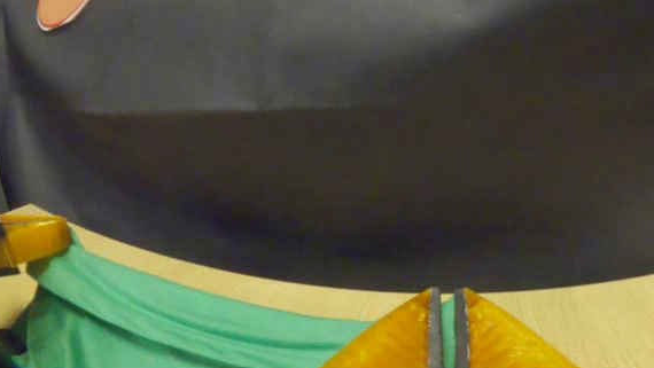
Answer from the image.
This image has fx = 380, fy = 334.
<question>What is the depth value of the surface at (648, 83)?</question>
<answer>Maybe 18.1 cm.</answer>
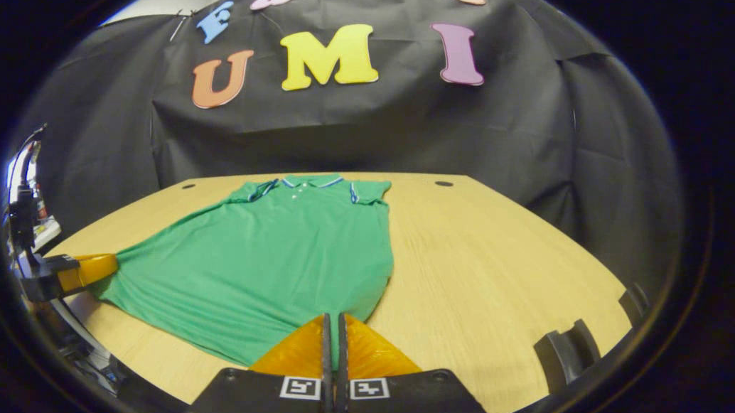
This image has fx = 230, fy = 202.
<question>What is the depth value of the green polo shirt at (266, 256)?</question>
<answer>Maybe 27.2 cm.</answer>
